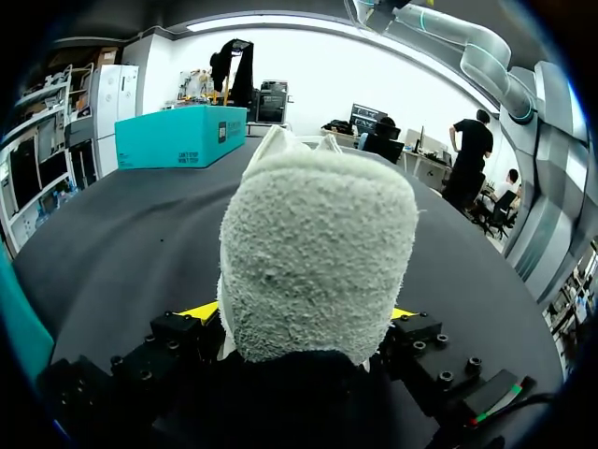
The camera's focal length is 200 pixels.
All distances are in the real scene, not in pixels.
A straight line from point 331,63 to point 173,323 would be 3.43m long.
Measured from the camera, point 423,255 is 0.22m away.
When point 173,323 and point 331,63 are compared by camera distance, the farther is point 331,63.
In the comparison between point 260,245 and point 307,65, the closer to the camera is point 260,245.
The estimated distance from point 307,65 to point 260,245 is 3.33m.
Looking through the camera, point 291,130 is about 2.78m away.
